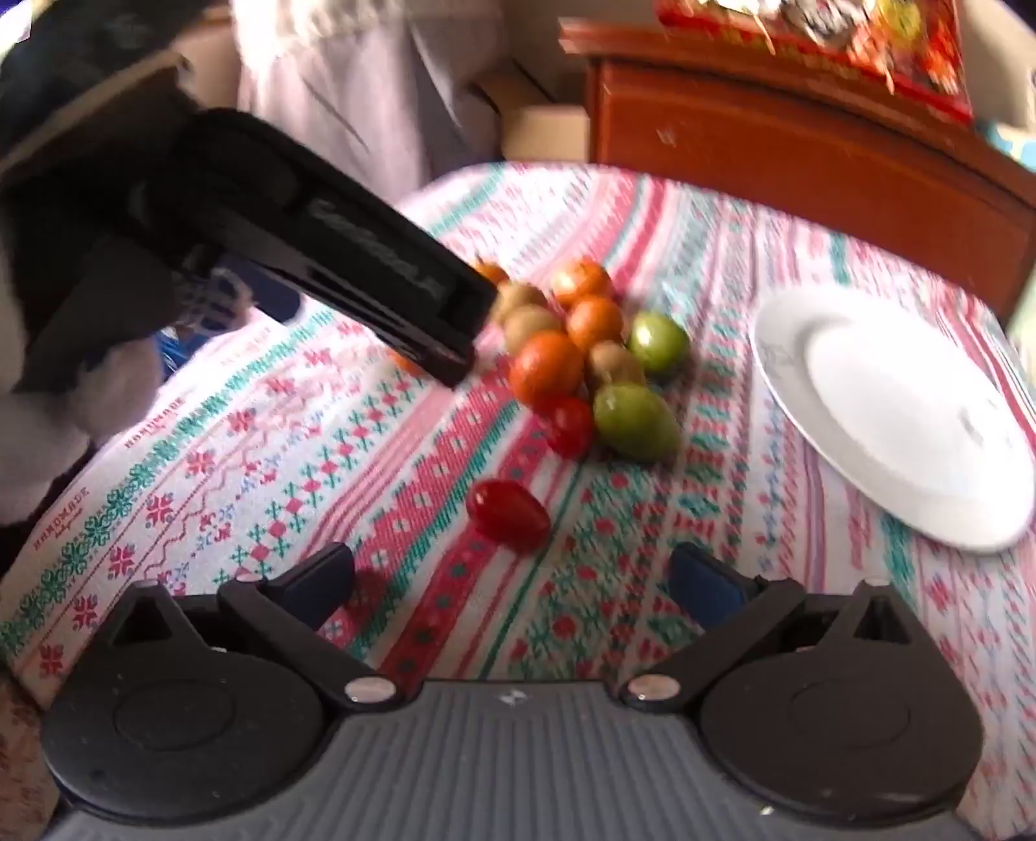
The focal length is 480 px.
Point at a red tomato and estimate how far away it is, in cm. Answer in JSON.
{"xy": [505, 512], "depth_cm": 15.5}
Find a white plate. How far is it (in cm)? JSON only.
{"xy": [886, 398], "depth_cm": 20.5}
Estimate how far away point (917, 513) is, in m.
0.144
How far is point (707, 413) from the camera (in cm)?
20.4
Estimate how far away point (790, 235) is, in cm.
33.0
